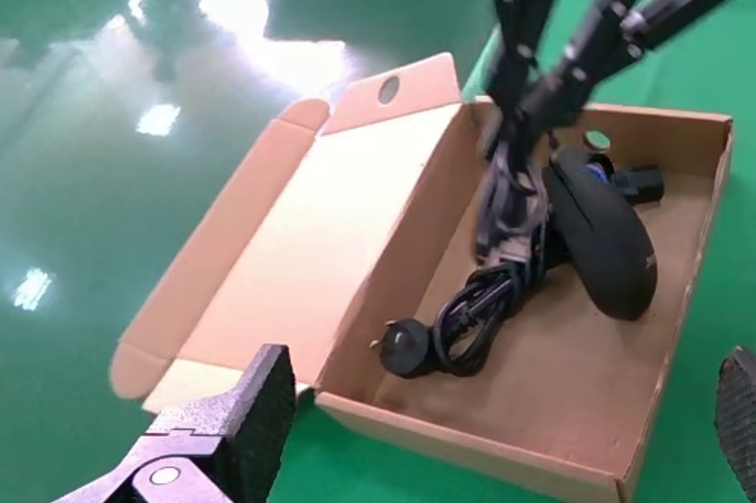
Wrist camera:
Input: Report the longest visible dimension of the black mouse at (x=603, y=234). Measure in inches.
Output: 3.9 inches
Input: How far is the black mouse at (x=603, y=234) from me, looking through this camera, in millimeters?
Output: 350 millimeters
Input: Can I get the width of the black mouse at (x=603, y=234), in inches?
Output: 1.6 inches
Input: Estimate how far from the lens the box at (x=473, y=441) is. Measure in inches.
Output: 13.4 inches
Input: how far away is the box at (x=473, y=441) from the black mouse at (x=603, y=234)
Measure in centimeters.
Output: 12.8 centimeters
